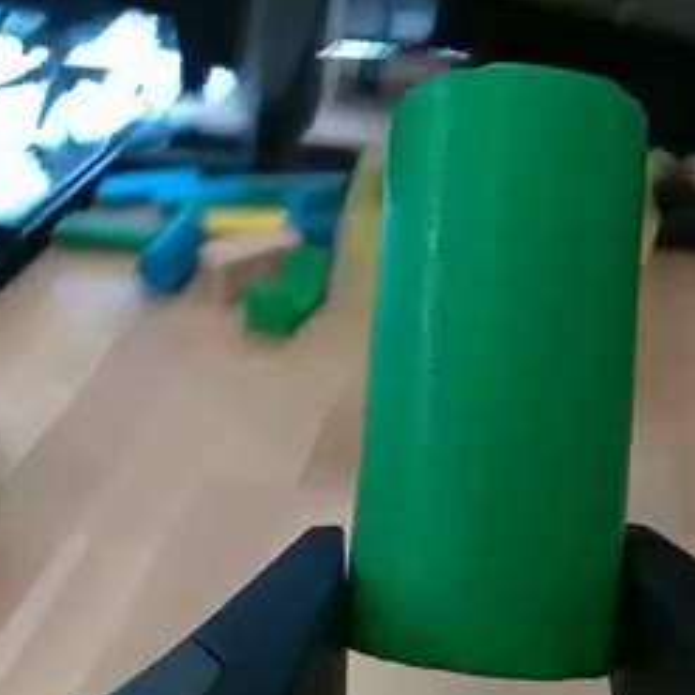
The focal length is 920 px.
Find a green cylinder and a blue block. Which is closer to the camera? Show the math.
Green cylinder: pixel (502, 381), depth ≈ 9.1 cm
Blue block: pixel (170, 257), depth ≈ 58.7 cm
Comparison: 9.1 < 58.7
Closer to the camera: green cylinder
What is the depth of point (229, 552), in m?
0.419
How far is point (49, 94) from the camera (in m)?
2.907
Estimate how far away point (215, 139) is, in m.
0.758
